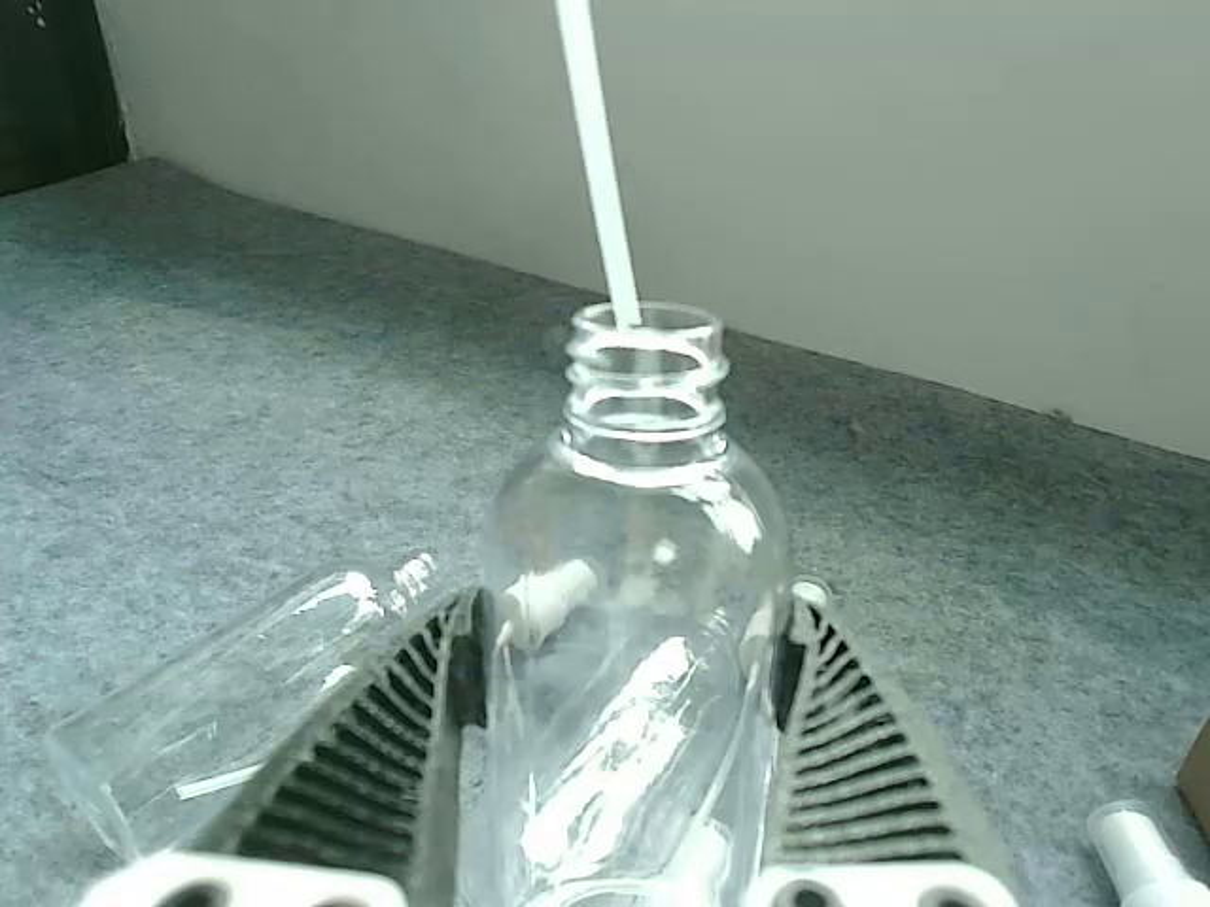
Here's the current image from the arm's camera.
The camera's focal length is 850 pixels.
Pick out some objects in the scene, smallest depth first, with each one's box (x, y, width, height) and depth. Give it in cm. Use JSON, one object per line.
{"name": "white bottle cap", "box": [501, 559, 96, 91], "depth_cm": 11.8}
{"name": "white bottle cap", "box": [1087, 801, 123, 106], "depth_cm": 21.5}

